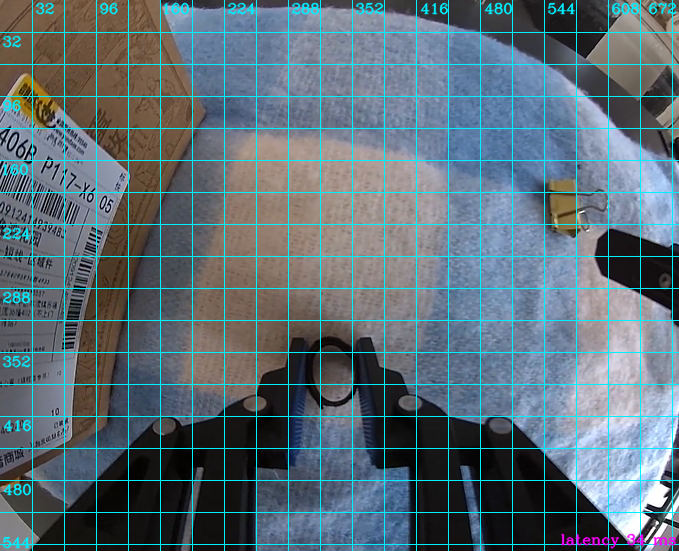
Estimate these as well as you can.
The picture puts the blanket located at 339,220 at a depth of 124 mm.
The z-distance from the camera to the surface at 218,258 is 120 mm.
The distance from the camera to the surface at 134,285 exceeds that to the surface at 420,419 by 48 mm.
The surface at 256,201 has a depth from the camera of 124 mm.
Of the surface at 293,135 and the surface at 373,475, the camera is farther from the surface at 293,135.
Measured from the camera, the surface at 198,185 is 125 mm away.
